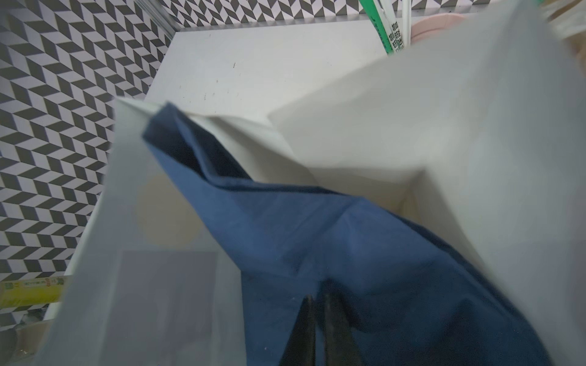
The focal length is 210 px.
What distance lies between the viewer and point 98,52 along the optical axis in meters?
0.466

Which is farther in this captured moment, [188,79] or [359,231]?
[188,79]

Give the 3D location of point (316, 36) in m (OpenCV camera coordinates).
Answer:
(0.014, -0.302, 0.424)

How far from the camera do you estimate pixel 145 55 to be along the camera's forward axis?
0.549m

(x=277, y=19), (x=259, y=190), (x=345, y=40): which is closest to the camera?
(x=259, y=190)

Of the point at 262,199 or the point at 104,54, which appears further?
the point at 104,54

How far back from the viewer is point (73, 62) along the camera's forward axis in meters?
0.436

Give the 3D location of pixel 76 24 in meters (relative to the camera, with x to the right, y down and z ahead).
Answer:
(-0.489, -0.326, 0.432)

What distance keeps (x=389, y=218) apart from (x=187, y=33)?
2.409 feet

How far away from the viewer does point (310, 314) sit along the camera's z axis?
63 millimetres

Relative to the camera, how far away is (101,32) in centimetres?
46.4

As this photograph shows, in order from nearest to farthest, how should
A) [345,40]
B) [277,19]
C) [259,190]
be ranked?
1. [259,190]
2. [345,40]
3. [277,19]

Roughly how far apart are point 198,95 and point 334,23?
0.332m

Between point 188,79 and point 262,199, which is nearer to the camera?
point 262,199

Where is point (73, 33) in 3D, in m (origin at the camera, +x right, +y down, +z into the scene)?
(-0.494, -0.309, 0.431)

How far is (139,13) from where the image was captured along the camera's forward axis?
1.705 ft

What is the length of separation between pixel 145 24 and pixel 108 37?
103 millimetres

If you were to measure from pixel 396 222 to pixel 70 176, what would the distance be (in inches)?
27.08

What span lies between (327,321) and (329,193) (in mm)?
36

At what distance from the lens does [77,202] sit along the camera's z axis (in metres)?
0.475

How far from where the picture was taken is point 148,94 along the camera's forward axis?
52.2 cm

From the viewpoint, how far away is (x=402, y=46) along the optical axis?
220 mm

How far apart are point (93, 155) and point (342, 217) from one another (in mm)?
683
